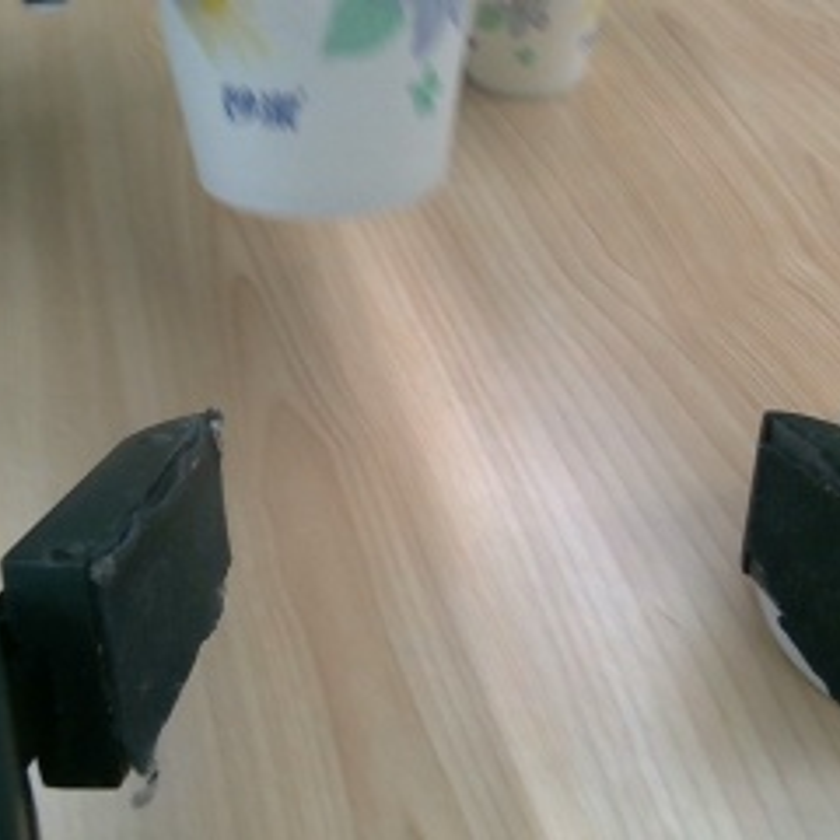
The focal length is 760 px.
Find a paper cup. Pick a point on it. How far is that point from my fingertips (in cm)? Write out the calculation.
Where the fingertips would meet: pixel (484, 477), depth ≈ 11.2 cm
Paper cup: pixel (316, 78), depth ≈ 12.5 cm
Forward = object depth - fingertip depth = 12.5 - 11.2 = 1.3 cm
Right of the fingertips ≈ -2.7 cm
Down from the fingertips ≈ -6.5 cm
Total distance = √(forward² + right² + down²) = √(1.3² + (-2.7)² + (-6.5)²) = 7.2 cm
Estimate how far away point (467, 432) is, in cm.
23.0
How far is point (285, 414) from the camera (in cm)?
23.5
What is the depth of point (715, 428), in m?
0.228
